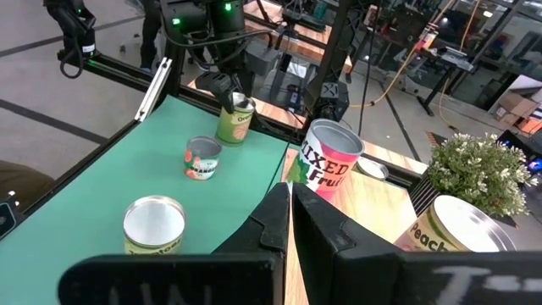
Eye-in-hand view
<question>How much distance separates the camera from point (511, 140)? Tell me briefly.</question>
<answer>3.06 meters.</answer>
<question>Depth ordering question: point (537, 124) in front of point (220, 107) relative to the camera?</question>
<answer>nope</answer>
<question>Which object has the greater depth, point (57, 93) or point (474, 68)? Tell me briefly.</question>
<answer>Point (474, 68) is the more distant one.</answer>
